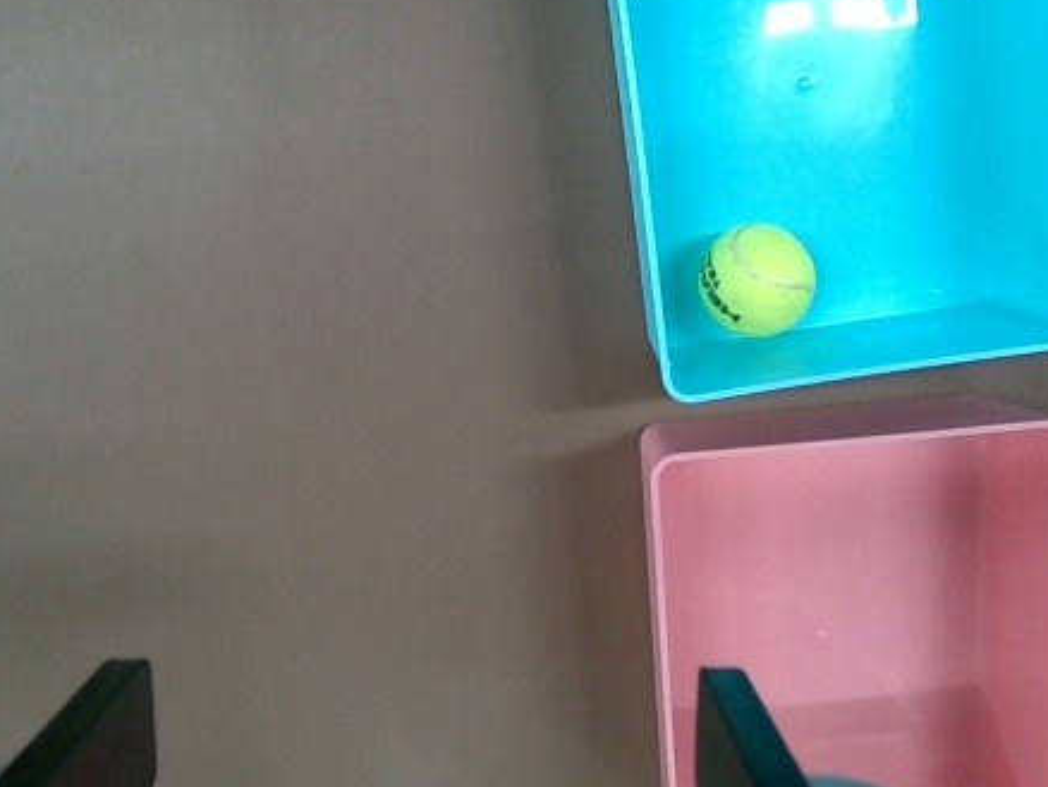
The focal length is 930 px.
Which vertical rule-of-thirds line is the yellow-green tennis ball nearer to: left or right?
Right
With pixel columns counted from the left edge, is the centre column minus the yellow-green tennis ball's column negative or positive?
Negative
